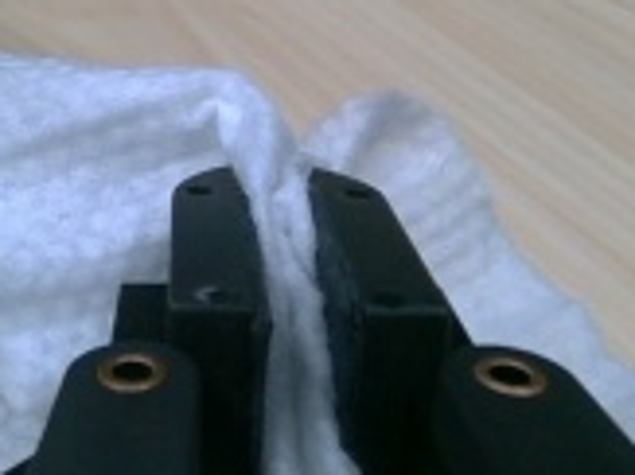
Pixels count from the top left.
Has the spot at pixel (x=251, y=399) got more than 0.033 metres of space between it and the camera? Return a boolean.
true

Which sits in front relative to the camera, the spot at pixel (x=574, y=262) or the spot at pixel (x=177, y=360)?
the spot at pixel (x=177, y=360)

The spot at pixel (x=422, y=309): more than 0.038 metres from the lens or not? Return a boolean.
true

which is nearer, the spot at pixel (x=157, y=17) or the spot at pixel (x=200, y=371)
the spot at pixel (x=200, y=371)

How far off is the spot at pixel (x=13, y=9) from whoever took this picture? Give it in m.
0.255 metres

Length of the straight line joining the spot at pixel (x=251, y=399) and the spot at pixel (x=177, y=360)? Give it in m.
0.010 metres

